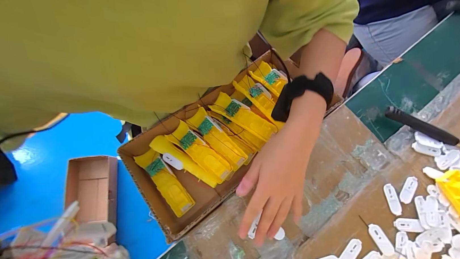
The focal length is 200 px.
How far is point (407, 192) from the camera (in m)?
0.348
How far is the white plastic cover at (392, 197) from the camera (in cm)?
34.6
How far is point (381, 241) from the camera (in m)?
0.323
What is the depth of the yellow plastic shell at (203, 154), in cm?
42.6
